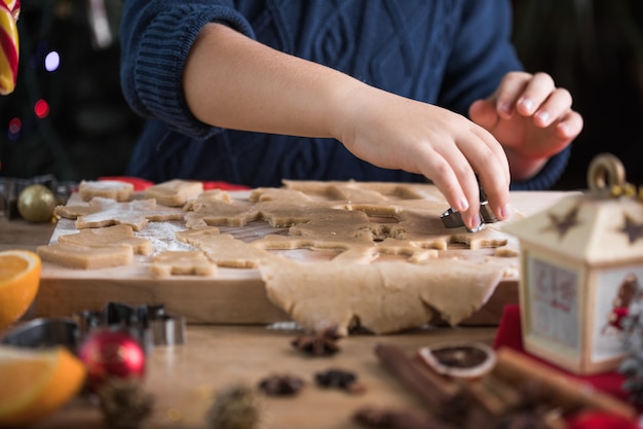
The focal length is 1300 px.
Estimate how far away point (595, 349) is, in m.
0.61
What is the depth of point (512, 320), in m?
0.66
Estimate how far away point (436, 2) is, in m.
1.13
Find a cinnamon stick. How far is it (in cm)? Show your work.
Pixel: (558, 385)
Edge pixels: (496, 357), (634, 417)
Size in the image = √((634 - 496)² + (417 - 357)²) = 150 px
Physical size ≈ 6.6 cm
Distance from the camera = focal length · physical size / size in the image = 1300 · 6.6 / 150 = 57.2 cm
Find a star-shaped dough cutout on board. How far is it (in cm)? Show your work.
Pixel: (117, 213)
Edge pixels: (55, 213), (183, 213)
Size in the image = 183 - 55 = 128 px
Physical size ≈ 8.4 cm
Distance from the camera = focal length · physical size / size in the image = 1300 · 8.4 / 128 = 85.3 cm
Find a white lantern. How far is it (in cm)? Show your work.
Pixel: (582, 272)
Edge pixels: (562, 366), (605, 154)
Size in the image = √((605 - 562)² + (366 - 154)²) = 216 px
Physical size ≈ 10.2 cm
Distance from the camera = focal length · physical size / size in the image = 1300 · 10.2 / 216 = 61.4 cm
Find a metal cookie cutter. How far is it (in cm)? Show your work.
Pixel: (137, 323)
Edge pixels: (75, 314), (184, 330)
Size in the image = √((184 - 75)² + (330 - 314)²) = 110 px
Physical size ≈ 5.6 cm
Distance from the camera = focal length · physical size / size in the image = 1300 · 5.6 / 110 = 66.2 cm
